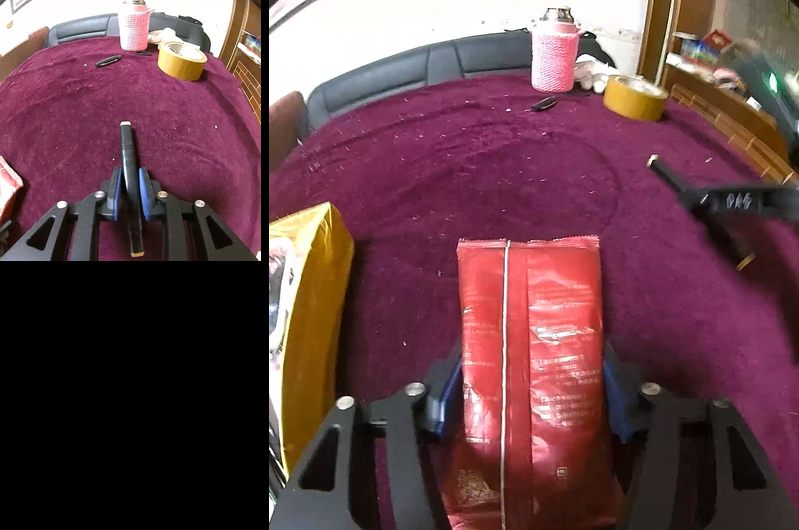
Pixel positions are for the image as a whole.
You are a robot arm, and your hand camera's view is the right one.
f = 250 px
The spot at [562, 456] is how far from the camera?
7.1 centimetres

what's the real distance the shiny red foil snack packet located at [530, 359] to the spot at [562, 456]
4.1 centimetres

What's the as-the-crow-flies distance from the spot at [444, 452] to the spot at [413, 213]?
16.7 centimetres

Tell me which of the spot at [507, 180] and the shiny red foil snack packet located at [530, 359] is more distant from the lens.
the spot at [507, 180]

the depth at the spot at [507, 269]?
11.7 centimetres

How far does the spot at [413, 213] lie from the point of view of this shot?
17.9 centimetres

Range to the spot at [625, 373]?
8.5 centimetres

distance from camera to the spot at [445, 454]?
9.0 centimetres

